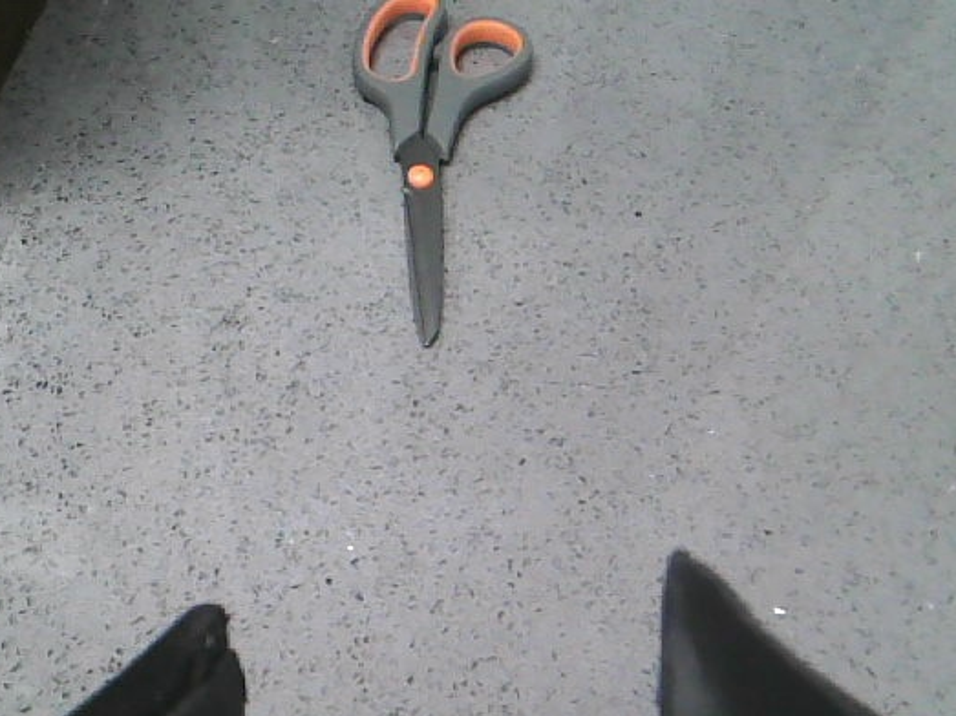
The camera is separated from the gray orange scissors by thirty-eight centimetres.
